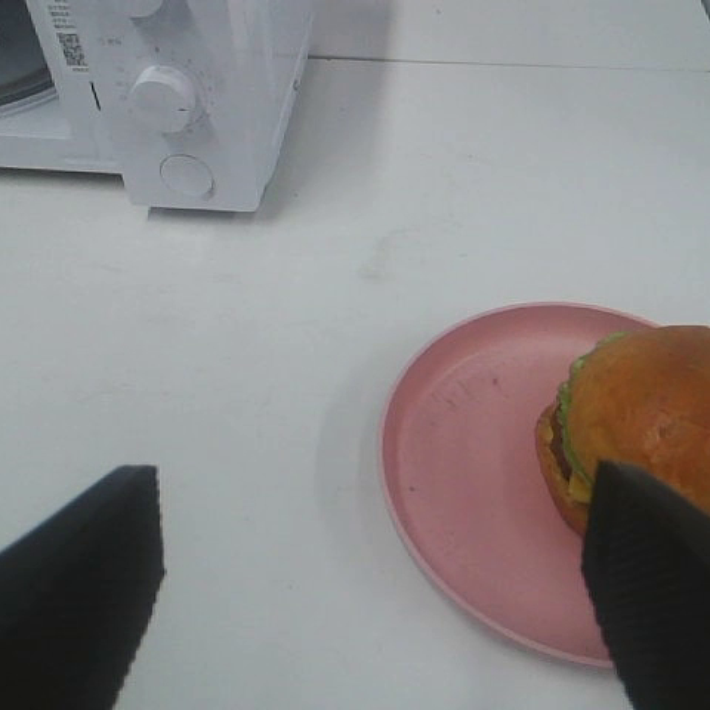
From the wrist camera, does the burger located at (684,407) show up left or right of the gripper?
Right

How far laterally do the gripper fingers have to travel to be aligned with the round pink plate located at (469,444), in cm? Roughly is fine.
6 cm to the right

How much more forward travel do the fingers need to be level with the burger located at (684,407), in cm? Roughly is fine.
16 cm

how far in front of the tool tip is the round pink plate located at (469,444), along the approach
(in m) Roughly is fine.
0.26 m

